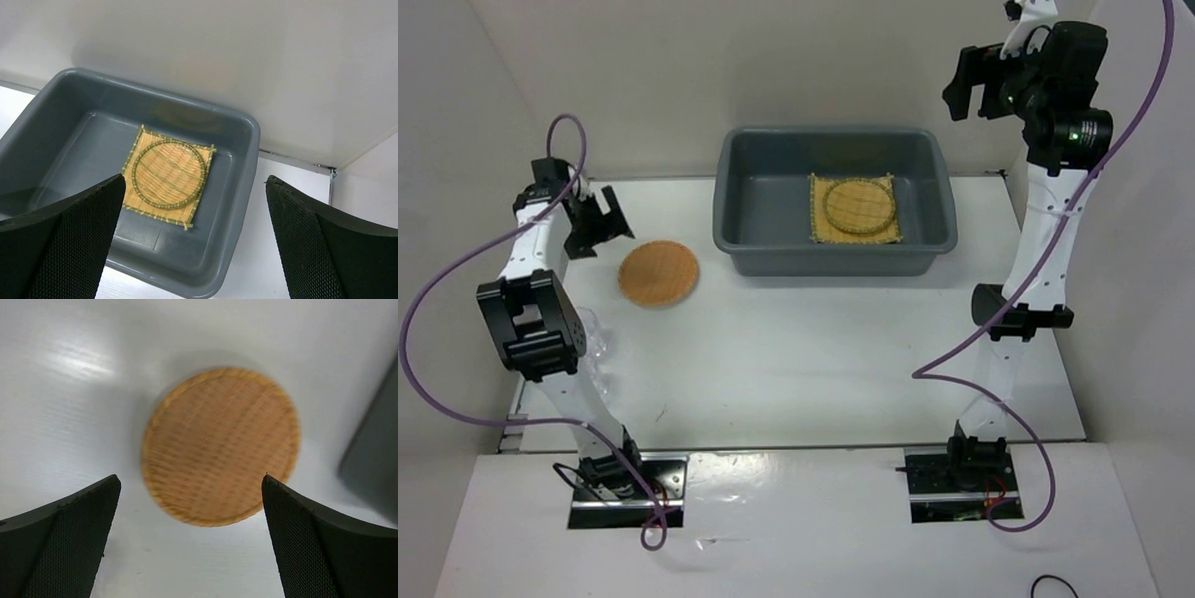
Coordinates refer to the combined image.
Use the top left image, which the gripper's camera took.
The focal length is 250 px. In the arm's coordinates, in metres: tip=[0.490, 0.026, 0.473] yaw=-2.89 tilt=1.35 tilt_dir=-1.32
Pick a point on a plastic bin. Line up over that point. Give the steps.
Plastic bin: pixel (242, 187)
Going straight down, the gripper lands at: (196, 248)
Gap right in the picture ≈ 0.086 m
Gap up in the picture ≈ 0.097 m
Picture right, in the arm's axes = (cos(yaw), sin(yaw)) = (cos(-2.89), sin(-2.89)) = (-0.969, -0.249)
Picture up, in the arm's axes = (-sin(yaw), cos(yaw)) = (0.249, -0.969)
Move = gap right · picture right + gap up · picture up = 0.086 · (-0.969, -0.249) + 0.097 · (0.249, -0.969) = (-0.059, -0.115) m
Goal = tip + move = (0.490, 0.026) + (-0.059, -0.115) = (0.431, -0.089) m
Length of the move = √((-0.059)² + (-0.115)²) = 0.129 m
Lined up before the move (within 0.02 m)? 0.129 ≥ 0.02, so no
